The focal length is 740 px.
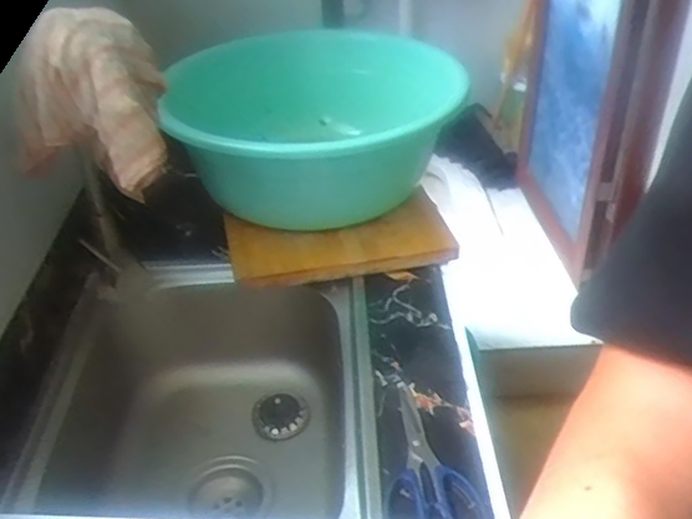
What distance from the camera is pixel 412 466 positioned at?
68.2 cm

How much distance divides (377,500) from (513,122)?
7.092ft

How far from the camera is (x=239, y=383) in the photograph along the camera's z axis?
3.378 ft

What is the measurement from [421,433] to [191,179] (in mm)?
522

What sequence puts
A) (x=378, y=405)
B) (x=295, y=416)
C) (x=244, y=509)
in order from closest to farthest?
1. (x=378, y=405)
2. (x=244, y=509)
3. (x=295, y=416)

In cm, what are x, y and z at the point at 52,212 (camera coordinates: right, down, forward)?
(-34.8, -5.6, 86.9)

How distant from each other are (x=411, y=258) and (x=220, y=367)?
306 millimetres

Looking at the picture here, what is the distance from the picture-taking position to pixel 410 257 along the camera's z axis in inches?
37.95

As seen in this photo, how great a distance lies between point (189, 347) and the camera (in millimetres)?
1004

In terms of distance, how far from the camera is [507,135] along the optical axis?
8.543 ft

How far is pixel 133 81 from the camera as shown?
0.723 meters

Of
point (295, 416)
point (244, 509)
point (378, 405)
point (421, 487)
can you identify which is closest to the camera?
point (421, 487)

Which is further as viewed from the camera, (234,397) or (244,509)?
(234,397)

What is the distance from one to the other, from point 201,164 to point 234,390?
31.7cm

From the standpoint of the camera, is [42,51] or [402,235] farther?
[402,235]

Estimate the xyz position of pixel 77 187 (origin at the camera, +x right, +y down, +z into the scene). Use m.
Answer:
(-0.303, -0.081, 0.827)

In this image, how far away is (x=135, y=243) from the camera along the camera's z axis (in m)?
1.052

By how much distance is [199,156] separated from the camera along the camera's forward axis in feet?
3.097

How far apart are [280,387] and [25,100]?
1.753ft

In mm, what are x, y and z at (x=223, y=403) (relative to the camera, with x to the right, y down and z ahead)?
(-170, 201, 1021)

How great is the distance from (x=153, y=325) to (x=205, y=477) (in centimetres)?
21.0

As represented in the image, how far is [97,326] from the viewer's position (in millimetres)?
921

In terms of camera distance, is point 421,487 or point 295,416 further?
point 295,416
